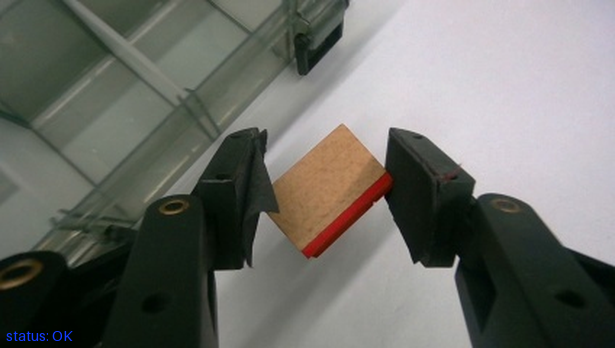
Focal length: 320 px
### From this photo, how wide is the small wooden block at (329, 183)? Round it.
1 inch.

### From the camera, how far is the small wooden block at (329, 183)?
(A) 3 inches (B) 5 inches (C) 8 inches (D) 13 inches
A

